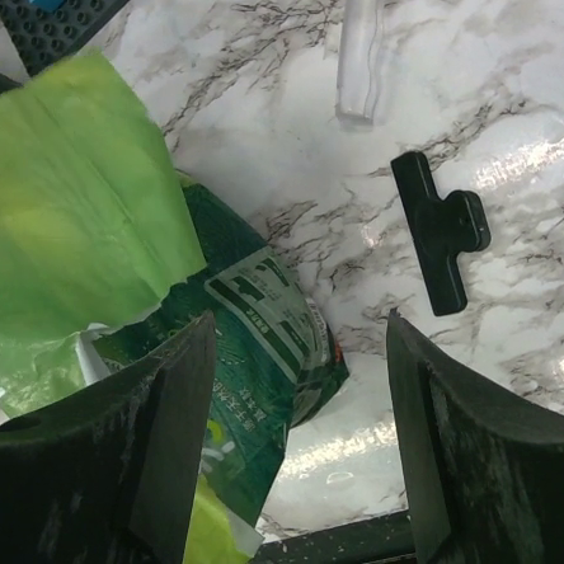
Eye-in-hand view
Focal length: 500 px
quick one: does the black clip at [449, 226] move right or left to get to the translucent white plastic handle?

left

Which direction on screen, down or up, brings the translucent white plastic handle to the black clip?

down

